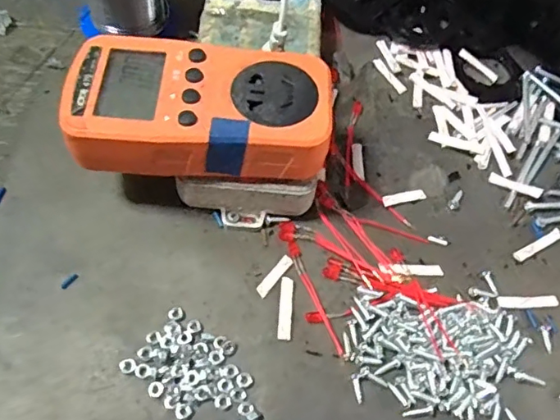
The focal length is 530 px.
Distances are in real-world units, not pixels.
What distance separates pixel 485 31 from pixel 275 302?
26.9 cm

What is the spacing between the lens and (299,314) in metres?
0.271

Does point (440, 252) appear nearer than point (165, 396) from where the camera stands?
No

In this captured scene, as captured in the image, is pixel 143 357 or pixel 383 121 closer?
pixel 143 357

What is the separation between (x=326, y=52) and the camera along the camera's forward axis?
1.249 feet

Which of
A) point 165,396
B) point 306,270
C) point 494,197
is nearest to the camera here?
point 165,396

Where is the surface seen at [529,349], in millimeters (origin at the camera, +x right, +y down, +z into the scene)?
(125, 70, 272)

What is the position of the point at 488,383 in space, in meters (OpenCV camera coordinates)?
(0.099, 0.083, 0.259)

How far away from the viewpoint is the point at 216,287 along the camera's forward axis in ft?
0.911

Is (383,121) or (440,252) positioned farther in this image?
(383,121)

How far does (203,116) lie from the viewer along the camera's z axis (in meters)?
0.250

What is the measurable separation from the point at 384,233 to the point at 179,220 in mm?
115

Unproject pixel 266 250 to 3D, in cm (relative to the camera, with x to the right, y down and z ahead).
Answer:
(-0.7, 2.2, 29.0)

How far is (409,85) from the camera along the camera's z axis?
14.38 inches

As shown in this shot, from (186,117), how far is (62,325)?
0.396 feet

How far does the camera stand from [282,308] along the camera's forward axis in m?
0.272

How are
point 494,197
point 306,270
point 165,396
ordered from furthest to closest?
1. point 494,197
2. point 306,270
3. point 165,396

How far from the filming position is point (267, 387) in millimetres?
252

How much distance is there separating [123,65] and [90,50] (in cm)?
1.9

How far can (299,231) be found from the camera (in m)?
0.295

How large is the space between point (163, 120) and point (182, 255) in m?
0.078

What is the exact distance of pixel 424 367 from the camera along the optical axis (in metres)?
0.259

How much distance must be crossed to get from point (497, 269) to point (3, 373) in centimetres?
25.9
